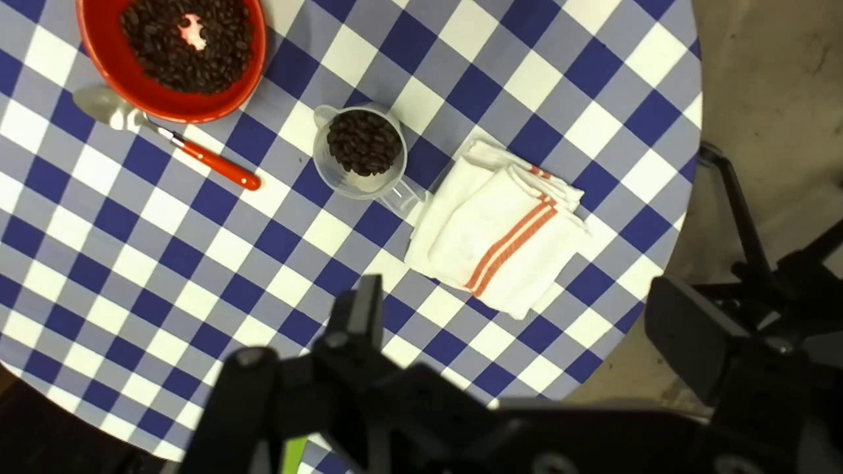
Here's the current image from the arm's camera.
How far are the spoon at (97, 99) and the white dish towel at (498, 234) from each other? Around 17.0 inches.
What's the camera's distance to the white dish towel at (498, 234)? Around 20.6 inches.
The white dish towel at (498, 234) width? Around 6.6 inches.
So how far away from us is the handle at (218, 163) in this picture? Around 20.0 inches.
